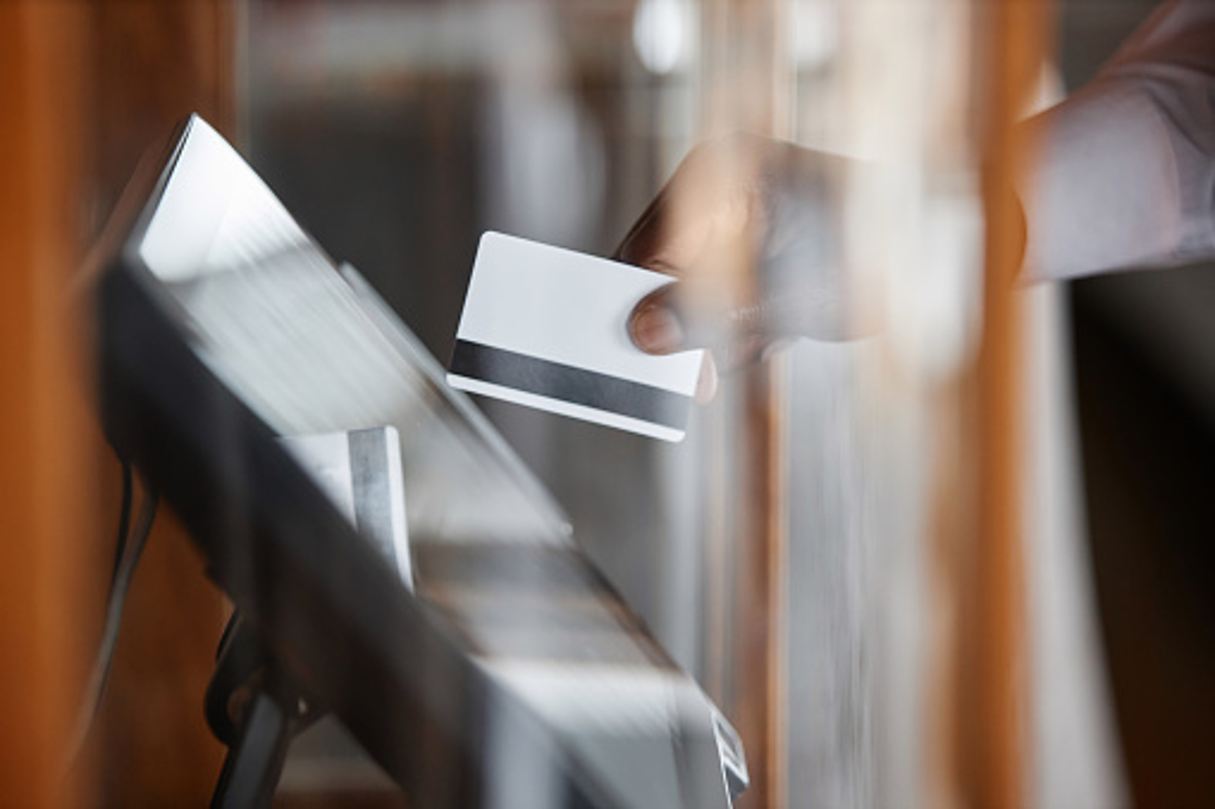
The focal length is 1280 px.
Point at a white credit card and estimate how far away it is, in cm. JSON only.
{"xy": [566, 340], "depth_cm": 45.5}
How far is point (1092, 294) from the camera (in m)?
0.490
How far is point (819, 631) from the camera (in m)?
0.445
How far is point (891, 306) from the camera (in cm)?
45.4
